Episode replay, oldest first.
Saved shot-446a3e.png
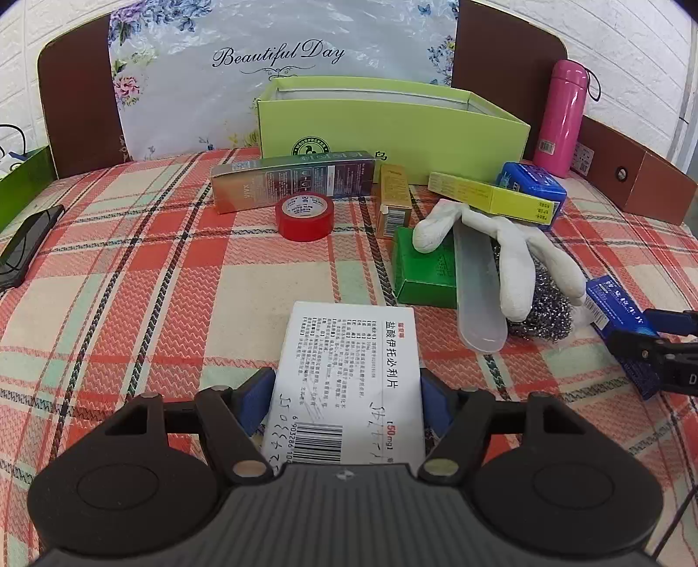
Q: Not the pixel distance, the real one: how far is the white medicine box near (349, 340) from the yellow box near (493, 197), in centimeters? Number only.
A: 14.9
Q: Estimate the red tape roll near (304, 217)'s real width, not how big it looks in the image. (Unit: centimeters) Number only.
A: 4.5
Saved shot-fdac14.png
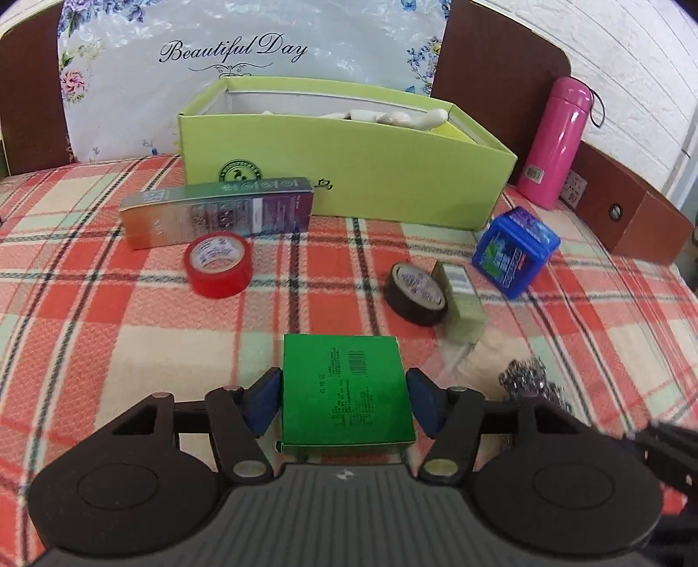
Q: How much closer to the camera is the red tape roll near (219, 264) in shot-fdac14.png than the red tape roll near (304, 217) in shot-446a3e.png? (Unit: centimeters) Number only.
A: 4.4
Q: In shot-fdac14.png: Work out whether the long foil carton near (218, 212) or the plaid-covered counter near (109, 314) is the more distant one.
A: long foil carton
